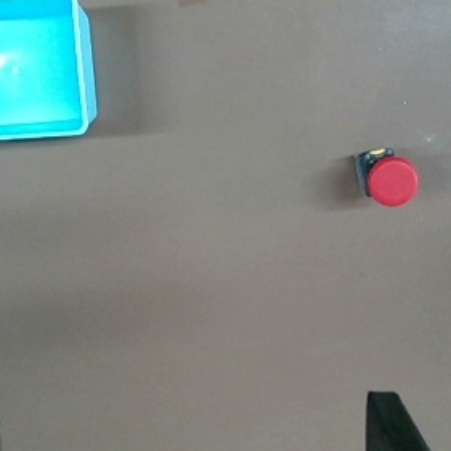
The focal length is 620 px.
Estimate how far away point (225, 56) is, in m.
0.54
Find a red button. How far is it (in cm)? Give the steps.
Location: (392, 182)
Edges: (375, 200), (411, 163)
Apparent size = sqrt((411 - 375)^2 + (200 - 163)^2) = 52 px
Physical size ≈ 3.9 cm
Depth = focal length * physical size / apparent size = 620 * 3.9 / 52 = 46.5 cm
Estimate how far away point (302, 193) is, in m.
0.55
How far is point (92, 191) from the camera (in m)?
0.55
